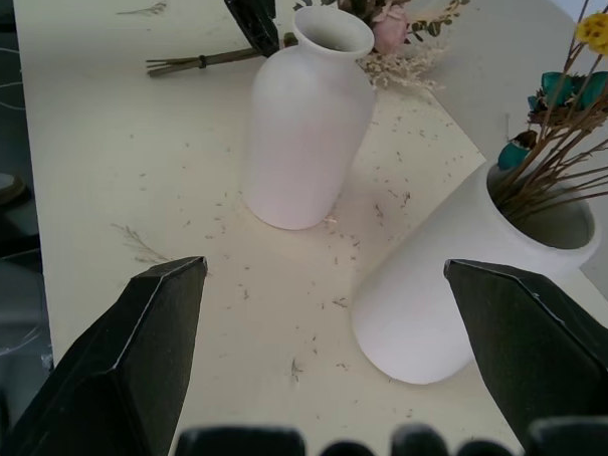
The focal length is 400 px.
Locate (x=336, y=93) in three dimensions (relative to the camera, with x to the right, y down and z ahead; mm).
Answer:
(18, -74, 219)

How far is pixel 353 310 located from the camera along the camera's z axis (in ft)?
0.91

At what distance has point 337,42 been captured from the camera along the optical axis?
0.23 meters

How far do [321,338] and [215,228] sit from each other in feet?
0.37

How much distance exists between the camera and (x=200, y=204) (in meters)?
0.31

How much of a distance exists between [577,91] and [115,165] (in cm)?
29.6

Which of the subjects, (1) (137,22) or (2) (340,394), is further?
(1) (137,22)

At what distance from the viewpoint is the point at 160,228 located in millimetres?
286

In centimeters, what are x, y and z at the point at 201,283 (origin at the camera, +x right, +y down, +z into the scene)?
(-2.7, 1.5, 10.5)

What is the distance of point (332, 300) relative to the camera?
0.29 m

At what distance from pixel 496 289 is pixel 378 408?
0.20 metres

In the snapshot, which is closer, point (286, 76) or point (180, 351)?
point (180, 351)

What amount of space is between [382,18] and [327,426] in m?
0.38

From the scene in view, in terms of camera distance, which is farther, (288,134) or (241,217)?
(241,217)

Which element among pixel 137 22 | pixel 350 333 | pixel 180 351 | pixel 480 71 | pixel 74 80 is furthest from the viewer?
pixel 480 71

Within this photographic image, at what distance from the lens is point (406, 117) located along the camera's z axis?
439mm

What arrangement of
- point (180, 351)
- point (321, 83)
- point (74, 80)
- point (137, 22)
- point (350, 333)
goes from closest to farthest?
point (180, 351) → point (321, 83) → point (350, 333) → point (74, 80) → point (137, 22)

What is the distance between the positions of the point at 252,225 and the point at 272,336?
8.9 cm

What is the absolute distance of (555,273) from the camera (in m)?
0.17

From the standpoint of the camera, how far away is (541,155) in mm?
179

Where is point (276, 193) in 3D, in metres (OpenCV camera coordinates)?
(-0.019, -0.024, 0.278)

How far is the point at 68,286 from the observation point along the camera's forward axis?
0.806ft

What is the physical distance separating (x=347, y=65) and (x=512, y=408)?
18.4 cm
